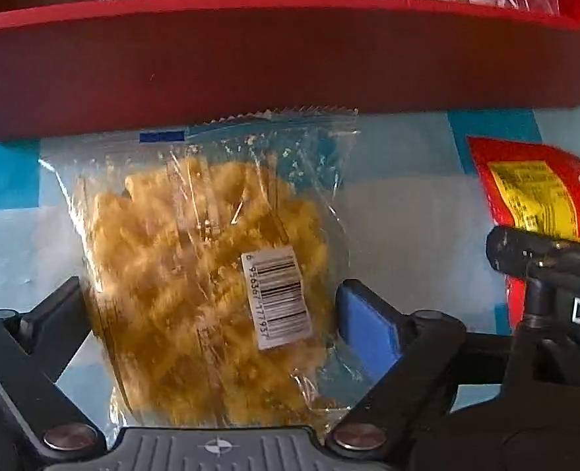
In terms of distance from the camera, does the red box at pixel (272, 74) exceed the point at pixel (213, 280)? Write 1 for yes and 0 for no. 1
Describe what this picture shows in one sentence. A black robot gripper is positioned around a clear packet of golden, lumpy food lying on a blue and white surface, with a red object across the top and part of a red and yellow item at the right.
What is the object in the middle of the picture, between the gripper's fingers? It is a clear plastic packet of golden-yellow, lumpy food with a white barcode label.
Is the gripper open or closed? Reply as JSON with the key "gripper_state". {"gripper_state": "open"}
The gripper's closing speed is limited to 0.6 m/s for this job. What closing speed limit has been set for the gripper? The closing speed limit is 0.6 m/s.
